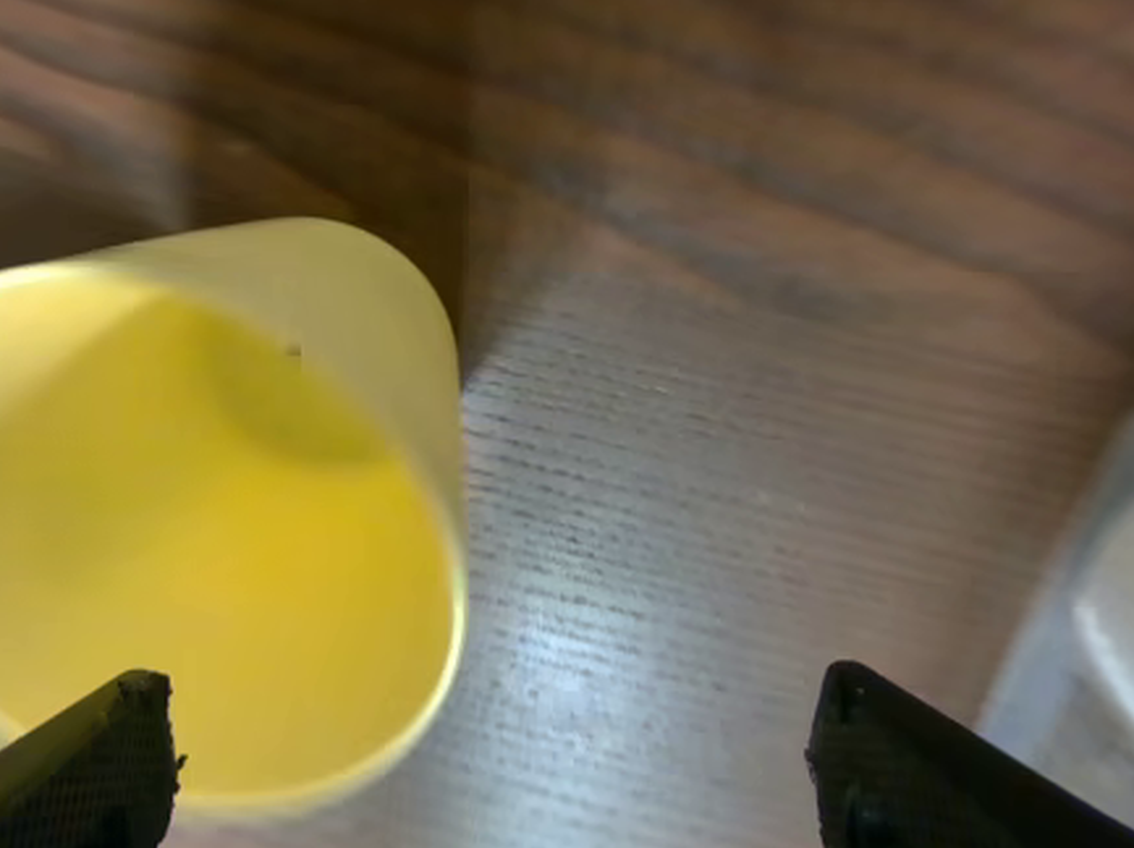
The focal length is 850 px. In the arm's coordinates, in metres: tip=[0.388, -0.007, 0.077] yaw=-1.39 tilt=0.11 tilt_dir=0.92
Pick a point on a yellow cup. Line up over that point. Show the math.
Yellow cup: pixel (168, 511)
Going straight down, the gripper lands at: (505, 413)
Offset right in the image ≈ -0.059 m
Offset up in the image ≈ -0.006 m
Image right, in the arm's axes = (cos(yaw), sin(yaw)) = (cos(-1.39), sin(-1.39)) = (0.180, -0.984)
Image up, in the arm's axes = (-sin(yaw), cos(yaw)) = (0.984, 0.180)
Move = offset right × image right + offset up × image up = -0.059 × (0.180, -0.984) + (-0.006) × (0.984, 0.180) = (-0.017, 0.057) m
New position = tip + move = (0.388, -0.007) + (-0.017, 0.057) = (0.371, 0.050) m
Distance to move = √((-0.017)² + 0.057²) = 0.059 m
Lined up before the move (within 0.02 m)? 0.059 ≥ 0.02, so no
